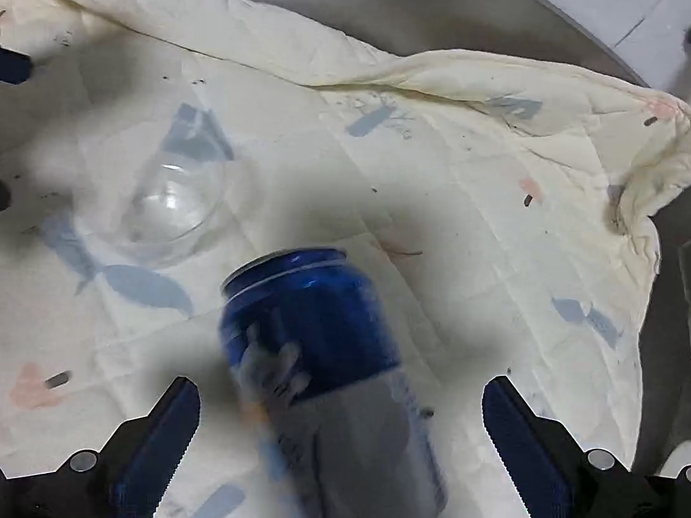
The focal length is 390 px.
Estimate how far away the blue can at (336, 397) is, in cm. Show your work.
Actual size ≈ 5.0 cm
Edge pixels: (262, 425), (403, 373)
Size in the image = √((403 - 262)² + (425 - 373)²) = 150 px
Distance from the camera = focal length · actual size / size in the image = 390 · 5.0 / 150 = 13.0 cm
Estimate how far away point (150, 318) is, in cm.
16.4
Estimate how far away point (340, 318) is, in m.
0.125
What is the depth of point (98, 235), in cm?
16.8
